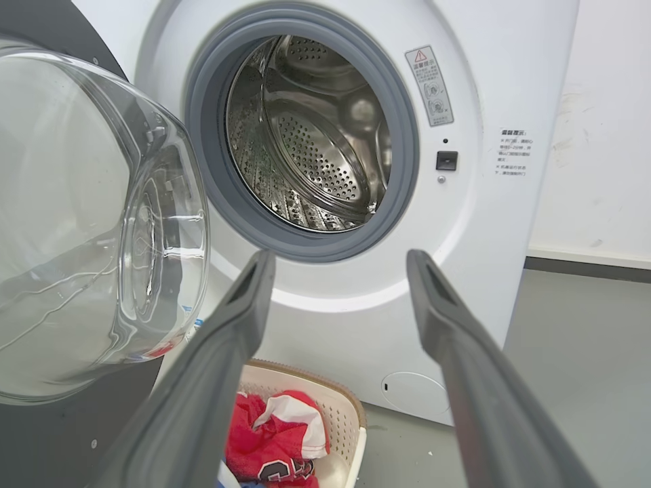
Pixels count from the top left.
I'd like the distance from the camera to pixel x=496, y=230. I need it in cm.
37
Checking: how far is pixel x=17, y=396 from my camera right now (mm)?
237
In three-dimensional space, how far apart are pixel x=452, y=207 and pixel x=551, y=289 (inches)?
28
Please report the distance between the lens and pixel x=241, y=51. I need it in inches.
17
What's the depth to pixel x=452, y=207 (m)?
0.40
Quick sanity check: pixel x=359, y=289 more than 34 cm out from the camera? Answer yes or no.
yes
